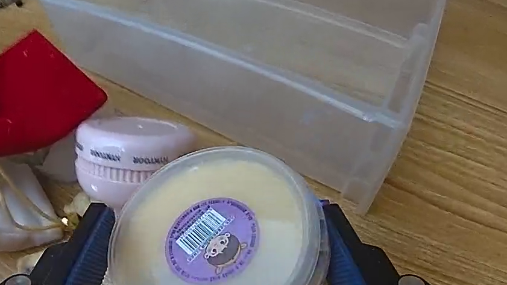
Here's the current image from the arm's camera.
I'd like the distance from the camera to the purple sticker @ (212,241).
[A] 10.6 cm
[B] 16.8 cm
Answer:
[A] 10.6 cm
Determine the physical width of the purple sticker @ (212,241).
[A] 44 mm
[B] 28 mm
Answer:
[B] 28 mm
